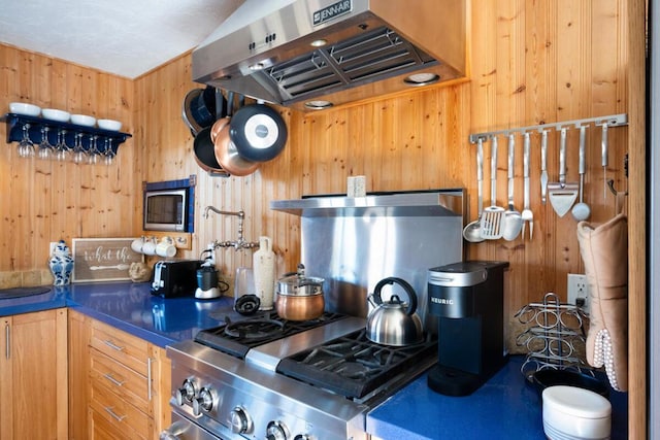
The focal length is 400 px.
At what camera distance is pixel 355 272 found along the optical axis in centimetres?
173

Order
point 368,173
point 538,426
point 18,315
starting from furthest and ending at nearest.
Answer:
point 18,315
point 368,173
point 538,426

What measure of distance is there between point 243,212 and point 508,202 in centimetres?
142

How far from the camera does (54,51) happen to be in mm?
2611

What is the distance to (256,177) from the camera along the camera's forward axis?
2.19 meters

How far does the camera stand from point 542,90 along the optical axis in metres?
1.27

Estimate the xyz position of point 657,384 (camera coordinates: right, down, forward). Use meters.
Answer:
(0.44, 0.22, 0.54)

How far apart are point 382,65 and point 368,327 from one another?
90 cm

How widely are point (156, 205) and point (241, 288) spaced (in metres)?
1.27

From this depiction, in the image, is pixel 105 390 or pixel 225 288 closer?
pixel 105 390

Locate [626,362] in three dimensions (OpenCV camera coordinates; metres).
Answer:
(0.53, 0.25, 0.71)

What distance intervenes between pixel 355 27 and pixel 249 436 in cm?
118

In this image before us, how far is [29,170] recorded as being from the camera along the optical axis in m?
2.64

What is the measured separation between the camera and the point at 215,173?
2.26m

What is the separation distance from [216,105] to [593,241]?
1.98m

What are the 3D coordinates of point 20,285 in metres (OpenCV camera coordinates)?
(-1.99, 0.42, 2.57)

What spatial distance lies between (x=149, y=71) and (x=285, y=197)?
1714 millimetres

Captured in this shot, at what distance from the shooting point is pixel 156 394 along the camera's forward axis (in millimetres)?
1574

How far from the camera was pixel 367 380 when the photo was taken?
1.00 metres

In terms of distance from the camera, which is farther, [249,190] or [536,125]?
[249,190]

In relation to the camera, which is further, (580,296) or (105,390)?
(105,390)

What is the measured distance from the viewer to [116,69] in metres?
2.91

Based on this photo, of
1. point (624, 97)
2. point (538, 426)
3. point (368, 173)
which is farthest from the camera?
point (368, 173)
